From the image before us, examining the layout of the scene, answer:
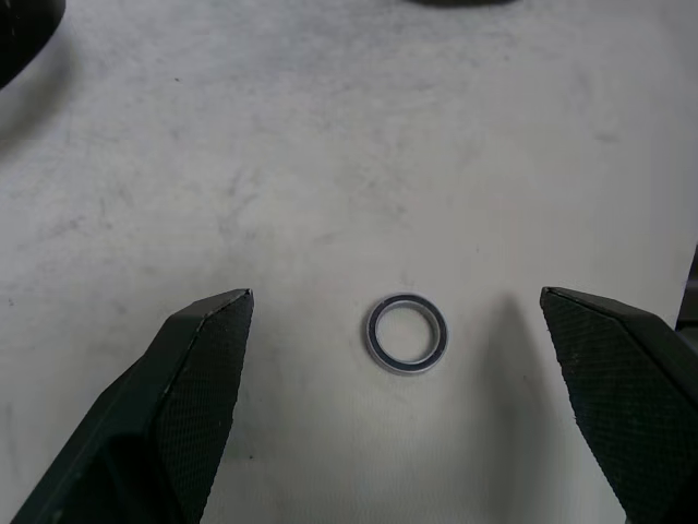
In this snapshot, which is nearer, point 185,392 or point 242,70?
point 185,392

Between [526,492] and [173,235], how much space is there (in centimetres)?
11.3

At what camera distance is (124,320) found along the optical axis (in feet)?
0.369

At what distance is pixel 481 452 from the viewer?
0.340ft

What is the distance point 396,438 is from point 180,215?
0.086m

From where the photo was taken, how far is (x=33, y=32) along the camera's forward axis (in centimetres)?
11.2

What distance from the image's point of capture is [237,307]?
3.57 inches

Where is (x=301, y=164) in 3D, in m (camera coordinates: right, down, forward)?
(-0.015, -0.033, 0.137)

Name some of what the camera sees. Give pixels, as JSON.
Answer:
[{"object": "small dark ring", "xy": [407, 335]}]

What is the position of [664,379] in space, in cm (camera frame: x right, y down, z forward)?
(4.6, 1.7, 6.3)

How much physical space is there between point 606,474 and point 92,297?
4.90 inches

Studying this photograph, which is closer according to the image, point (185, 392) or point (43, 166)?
point (185, 392)

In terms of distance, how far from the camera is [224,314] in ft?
0.274

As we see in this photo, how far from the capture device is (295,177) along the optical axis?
13.5 centimetres

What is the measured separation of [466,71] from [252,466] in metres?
0.150

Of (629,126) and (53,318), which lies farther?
(629,126)

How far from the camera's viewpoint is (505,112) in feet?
0.501

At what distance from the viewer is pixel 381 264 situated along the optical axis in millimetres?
123
